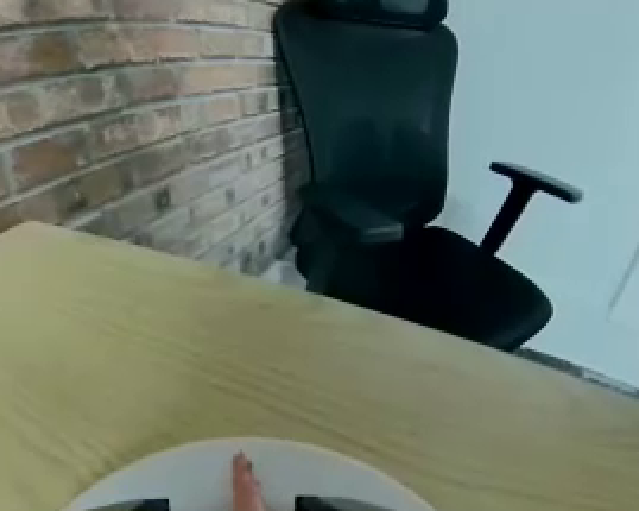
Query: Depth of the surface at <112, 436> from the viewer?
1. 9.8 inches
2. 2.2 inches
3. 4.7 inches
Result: 3. 4.7 inches
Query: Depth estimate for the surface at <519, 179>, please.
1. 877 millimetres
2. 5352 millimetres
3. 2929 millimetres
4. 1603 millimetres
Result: 1. 877 millimetres
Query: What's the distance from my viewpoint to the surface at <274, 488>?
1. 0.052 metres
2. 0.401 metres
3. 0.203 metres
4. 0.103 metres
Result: 4. 0.103 metres
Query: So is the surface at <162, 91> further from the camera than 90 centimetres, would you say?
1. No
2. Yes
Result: 1. No
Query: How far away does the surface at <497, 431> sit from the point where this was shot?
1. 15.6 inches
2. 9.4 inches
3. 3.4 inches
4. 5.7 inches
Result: 4. 5.7 inches
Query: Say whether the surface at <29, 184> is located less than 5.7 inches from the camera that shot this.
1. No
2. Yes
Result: 1. No
